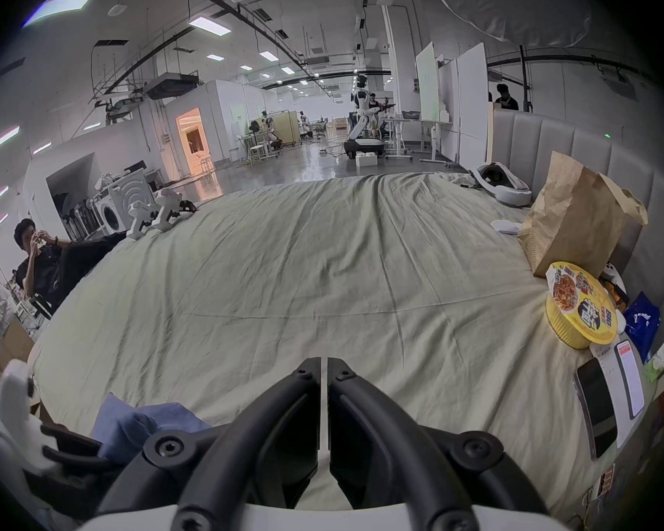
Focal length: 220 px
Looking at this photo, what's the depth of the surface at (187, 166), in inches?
About 217.1 inches.
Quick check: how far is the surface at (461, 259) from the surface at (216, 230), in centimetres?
I'd say 67.8 centimetres.
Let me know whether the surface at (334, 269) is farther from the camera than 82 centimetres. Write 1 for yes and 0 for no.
0
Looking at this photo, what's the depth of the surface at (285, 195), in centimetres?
Estimated at 79.9 centimetres.
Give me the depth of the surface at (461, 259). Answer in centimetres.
The surface at (461, 259) sits about 38.6 centimetres away.
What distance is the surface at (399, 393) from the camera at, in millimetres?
215 millimetres from the camera.
